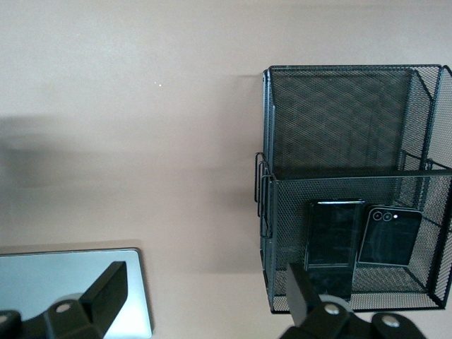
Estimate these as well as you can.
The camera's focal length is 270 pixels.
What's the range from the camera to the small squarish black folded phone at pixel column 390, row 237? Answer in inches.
14.2 inches
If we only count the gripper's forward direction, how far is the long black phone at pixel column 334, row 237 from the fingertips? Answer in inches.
7.7 inches
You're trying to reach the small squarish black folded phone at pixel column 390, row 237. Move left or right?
right
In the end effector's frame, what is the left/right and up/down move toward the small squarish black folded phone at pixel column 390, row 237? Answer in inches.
9.1 inches right; 2.1 inches down
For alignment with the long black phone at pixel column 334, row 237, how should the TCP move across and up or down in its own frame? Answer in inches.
6.1 inches right; 2.1 inches down
